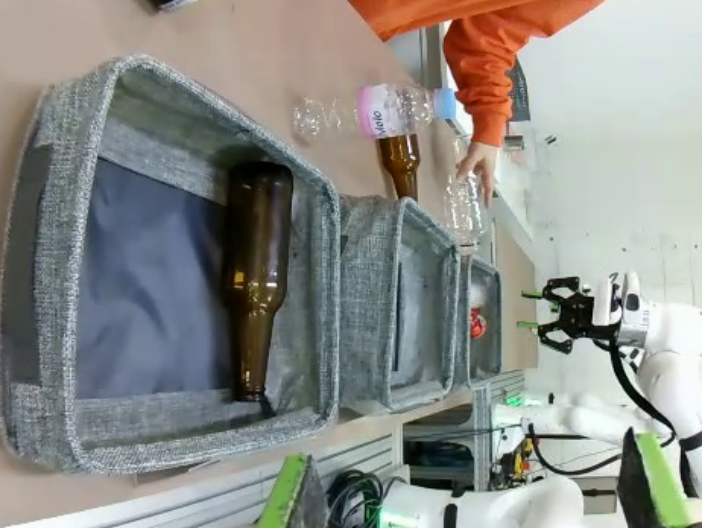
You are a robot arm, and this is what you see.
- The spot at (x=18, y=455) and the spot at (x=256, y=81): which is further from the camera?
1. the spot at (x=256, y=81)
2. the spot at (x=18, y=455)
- 1
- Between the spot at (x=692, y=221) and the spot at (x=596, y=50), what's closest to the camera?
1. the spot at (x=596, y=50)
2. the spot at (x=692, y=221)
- 1
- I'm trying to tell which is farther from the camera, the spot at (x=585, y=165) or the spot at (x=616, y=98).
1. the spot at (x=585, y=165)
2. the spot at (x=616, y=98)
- 1
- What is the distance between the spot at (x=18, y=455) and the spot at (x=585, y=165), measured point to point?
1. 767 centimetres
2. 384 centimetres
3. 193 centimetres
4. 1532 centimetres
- 2
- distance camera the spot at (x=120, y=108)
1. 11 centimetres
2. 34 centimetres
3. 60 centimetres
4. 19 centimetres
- 2
